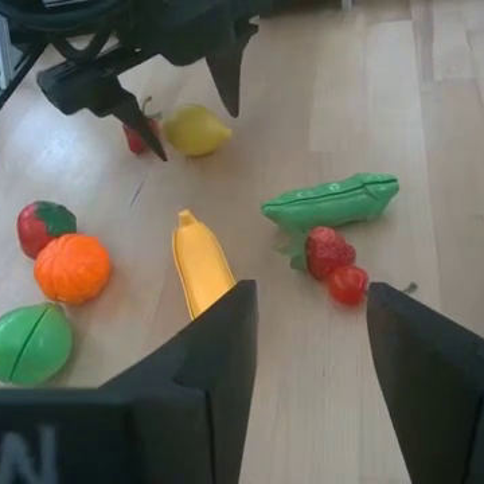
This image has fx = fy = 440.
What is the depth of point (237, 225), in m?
0.34
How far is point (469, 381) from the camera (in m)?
0.06
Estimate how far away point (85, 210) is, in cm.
38.1
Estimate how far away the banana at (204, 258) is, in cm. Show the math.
Real size ~ 3.3 cm
Opposite edges: (176, 267), (224, 253)
Size in pixels = sqrt((224 - 176)**2 + (267 - 253)**2) = 50 px
Distance = focal length * real size / size in pixels = 440 * 3.3 / 50 = 29.0 cm
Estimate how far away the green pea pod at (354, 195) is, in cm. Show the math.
Real size ~ 8.1 cm
Opposite edges: (288, 233), (391, 175)
Size in pixels = sqrt((391 - 288)**2 + (233 - 175)**2) = 118 px
Distance = focal length * real size / size in pixels = 440 * 8.1 / 118 = 30.2 cm
